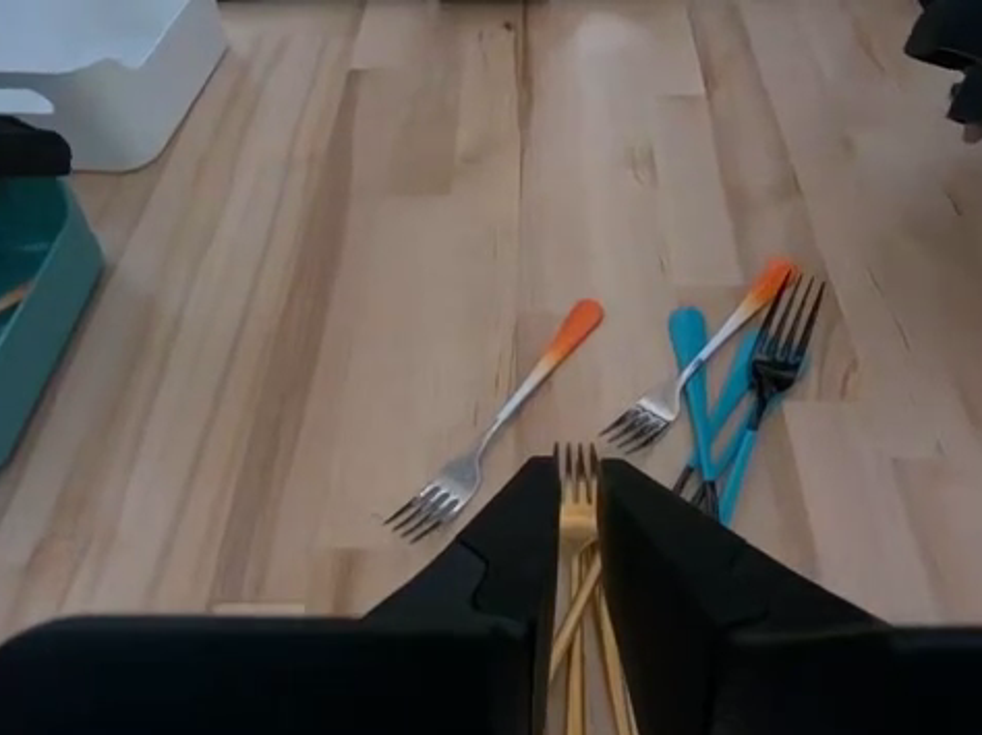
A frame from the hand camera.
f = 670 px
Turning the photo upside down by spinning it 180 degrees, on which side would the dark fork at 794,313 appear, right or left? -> Left.
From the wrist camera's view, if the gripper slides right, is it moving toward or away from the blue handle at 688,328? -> Toward.
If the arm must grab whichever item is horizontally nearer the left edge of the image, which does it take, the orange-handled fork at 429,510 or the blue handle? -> The orange-handled fork.
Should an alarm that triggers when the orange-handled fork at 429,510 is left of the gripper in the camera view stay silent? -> No.
